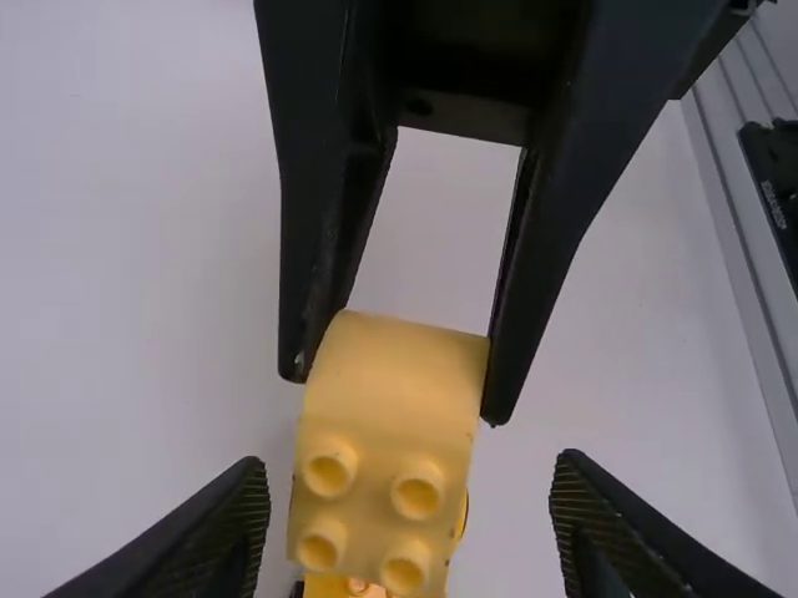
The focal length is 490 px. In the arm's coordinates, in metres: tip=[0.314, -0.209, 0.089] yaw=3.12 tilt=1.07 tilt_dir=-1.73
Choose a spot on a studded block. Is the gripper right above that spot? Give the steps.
Studded block: pixel (387, 431)
Where the gripper would land: (412, 480)
Gap right in the picture ≈ -0.008 m
Gap up in the picture ≈ 0.004 m
Picture right, in the arm's axes = (cos(yaw), sin(yaw)) = (cos(3.12), sin(3.12)) = (-1.000, 0.022)
Picture up, in the arm's axes = (-sin(yaw), cos(yaw)) = (-0.022, -1.000)
Move = gap right × picture right + gap up × picture up = -0.008 × (-1.000, 0.022) + 0.004 × (-0.022, -1.000) = (0.008, -0.004) m
New position = tip + move = (0.314, -0.209) + (0.008, -0.004) = (0.322, -0.213) m
Distance to move = √(0.008² + (-0.004)²) = 0.009 m
Lined up (within 0.02 m)? 0.009 < 0.02, so yes
